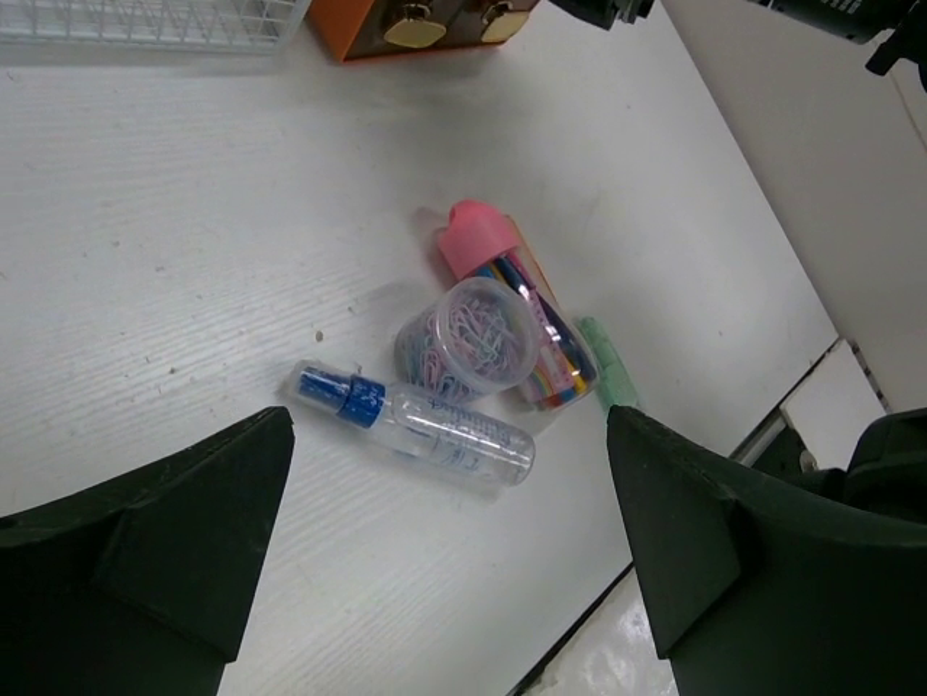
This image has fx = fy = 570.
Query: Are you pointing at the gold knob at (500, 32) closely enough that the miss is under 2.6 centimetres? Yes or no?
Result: No
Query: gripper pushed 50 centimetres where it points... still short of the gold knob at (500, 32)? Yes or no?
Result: No
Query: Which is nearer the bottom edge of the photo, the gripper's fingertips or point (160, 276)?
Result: The gripper's fingertips
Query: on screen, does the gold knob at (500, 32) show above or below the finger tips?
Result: Above
